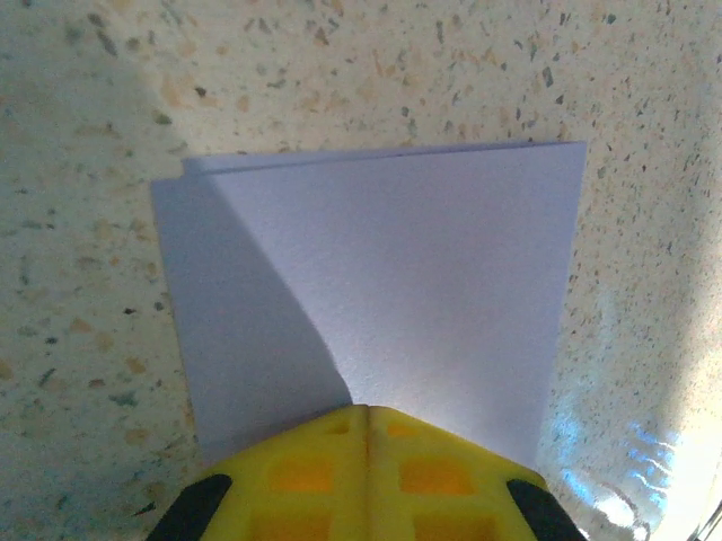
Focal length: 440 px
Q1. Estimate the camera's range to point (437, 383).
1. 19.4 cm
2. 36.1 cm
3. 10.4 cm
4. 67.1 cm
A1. 3.

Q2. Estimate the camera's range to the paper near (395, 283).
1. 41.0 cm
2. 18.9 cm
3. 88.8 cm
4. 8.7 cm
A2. 4.

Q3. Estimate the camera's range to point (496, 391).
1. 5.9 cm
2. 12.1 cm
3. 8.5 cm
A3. 2.

